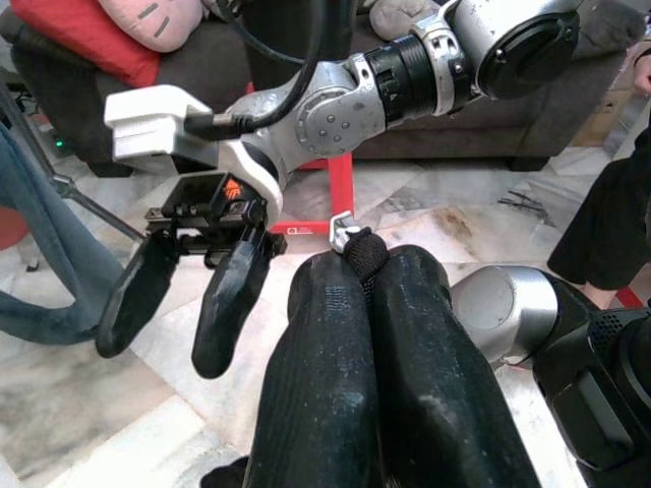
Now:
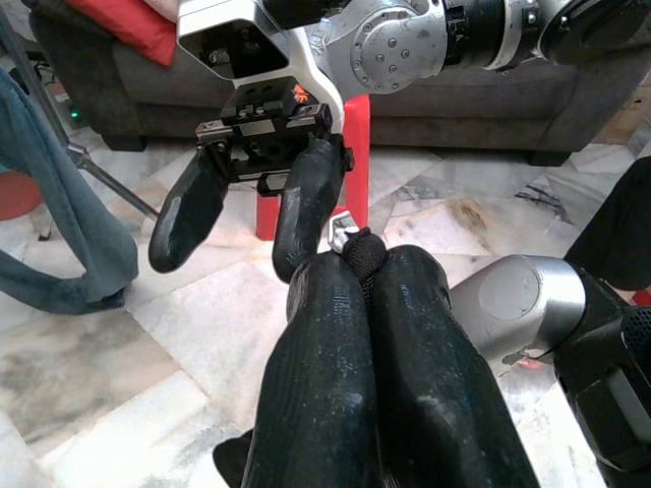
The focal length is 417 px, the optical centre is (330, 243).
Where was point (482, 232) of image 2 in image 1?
[468, 239]
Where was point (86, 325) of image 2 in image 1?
[79, 355]
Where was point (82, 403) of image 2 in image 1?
[77, 434]
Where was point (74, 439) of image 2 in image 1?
[69, 472]
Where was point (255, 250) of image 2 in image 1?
hidden
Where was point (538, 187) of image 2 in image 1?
[520, 192]
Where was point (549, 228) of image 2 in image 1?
[533, 231]
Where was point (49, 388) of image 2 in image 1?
[42, 422]
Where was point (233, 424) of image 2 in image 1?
[230, 446]
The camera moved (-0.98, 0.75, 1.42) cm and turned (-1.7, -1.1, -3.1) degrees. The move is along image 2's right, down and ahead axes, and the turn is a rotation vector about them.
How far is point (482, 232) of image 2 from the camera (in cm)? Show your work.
In image 1: (468, 239)
Lens distortion: small
With the camera's turn undone = (468, 239) rotated by (1.7, 1.1, 3.1) degrees = (477, 234)
Disparity in x = 477 - 482 = -5 px, too small to triangulate
Depth ≈ 128.9 cm
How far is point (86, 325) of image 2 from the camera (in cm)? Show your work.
In image 1: (79, 355)
Lens distortion: small
With the camera's turn undone = (79, 355) rotated by (1.7, 1.1, 3.1) degrees = (86, 327)
Disparity in y = 327 - 325 = 2 px, too small to triangulate
Depth ≈ 103.3 cm
